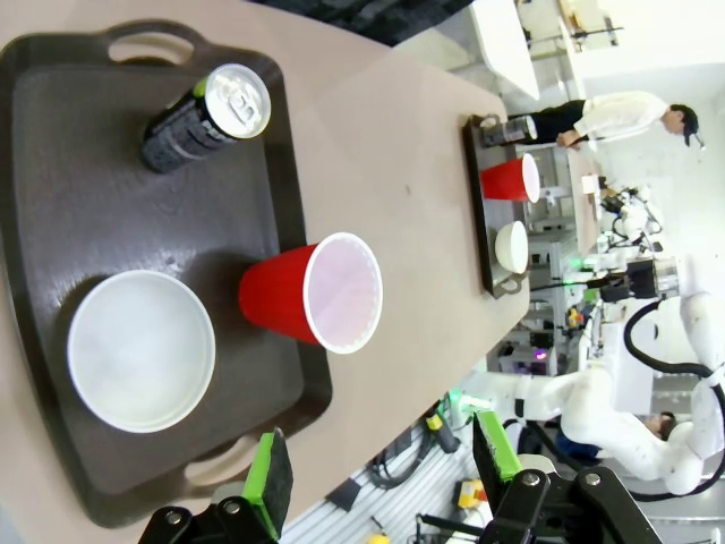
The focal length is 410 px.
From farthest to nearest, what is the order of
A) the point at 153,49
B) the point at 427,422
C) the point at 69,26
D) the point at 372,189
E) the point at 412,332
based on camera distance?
the point at 427,422, the point at 412,332, the point at 372,189, the point at 153,49, the point at 69,26

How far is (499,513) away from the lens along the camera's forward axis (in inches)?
3.14

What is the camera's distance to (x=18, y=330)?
0.200m

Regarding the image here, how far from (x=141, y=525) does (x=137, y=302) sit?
198mm

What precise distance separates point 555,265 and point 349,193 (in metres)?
2.492

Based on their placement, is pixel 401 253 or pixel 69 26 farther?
pixel 401 253

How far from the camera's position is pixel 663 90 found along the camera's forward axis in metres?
3.229

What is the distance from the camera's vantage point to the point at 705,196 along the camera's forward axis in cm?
361.5

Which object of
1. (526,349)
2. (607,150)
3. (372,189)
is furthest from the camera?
(607,150)

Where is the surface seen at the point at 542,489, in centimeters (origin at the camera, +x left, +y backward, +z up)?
(-4.4, -8.5, -5.1)

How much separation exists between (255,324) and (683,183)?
17.700ft

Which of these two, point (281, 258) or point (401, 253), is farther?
point (401, 253)

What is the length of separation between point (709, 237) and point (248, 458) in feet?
17.744

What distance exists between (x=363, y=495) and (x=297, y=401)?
429 mm

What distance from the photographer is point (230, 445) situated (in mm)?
357

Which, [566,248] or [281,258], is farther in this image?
[566,248]

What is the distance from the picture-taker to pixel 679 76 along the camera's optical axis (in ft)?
9.917

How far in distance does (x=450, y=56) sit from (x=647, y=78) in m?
2.699

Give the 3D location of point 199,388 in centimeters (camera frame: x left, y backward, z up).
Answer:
(12.2, -28.5, -8.2)

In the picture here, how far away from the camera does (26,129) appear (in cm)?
21.7

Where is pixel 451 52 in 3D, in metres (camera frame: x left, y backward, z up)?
(-0.603, -2.439, 1.519)

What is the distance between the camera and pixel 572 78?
140.34 inches

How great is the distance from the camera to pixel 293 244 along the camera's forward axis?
16.32 inches
